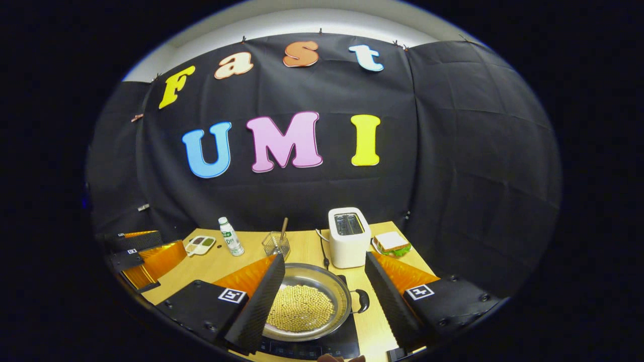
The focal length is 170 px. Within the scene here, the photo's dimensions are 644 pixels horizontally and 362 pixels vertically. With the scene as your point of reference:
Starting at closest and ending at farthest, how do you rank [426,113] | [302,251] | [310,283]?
[310,283]
[302,251]
[426,113]

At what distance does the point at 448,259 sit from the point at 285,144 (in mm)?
1257

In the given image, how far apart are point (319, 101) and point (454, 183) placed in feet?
2.983

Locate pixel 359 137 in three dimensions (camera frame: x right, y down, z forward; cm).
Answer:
(20.3, -29.5, 83.5)

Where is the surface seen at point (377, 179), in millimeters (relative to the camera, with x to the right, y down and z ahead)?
(317, -34, 910)

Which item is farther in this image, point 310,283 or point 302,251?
point 302,251

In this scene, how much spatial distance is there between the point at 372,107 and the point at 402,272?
0.938m

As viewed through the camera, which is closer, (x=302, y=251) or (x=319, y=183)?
(x=302, y=251)

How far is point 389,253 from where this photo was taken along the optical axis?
507mm

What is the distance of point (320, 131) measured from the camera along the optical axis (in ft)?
2.631

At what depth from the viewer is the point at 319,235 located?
732 millimetres

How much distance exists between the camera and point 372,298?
344mm

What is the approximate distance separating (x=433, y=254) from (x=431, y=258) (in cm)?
4.0

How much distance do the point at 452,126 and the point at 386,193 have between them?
0.633 m

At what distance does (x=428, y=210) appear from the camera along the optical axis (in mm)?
860

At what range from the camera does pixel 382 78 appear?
0.753m

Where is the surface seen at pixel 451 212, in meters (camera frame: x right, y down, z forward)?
(0.744, 0.185, 0.706)

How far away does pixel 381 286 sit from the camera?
0.088 meters

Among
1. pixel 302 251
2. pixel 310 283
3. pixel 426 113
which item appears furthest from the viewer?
pixel 426 113

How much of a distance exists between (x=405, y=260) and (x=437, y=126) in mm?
851

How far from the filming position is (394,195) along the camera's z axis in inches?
37.70

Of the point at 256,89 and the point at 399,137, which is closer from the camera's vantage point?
the point at 256,89

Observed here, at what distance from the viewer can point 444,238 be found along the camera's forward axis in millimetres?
733
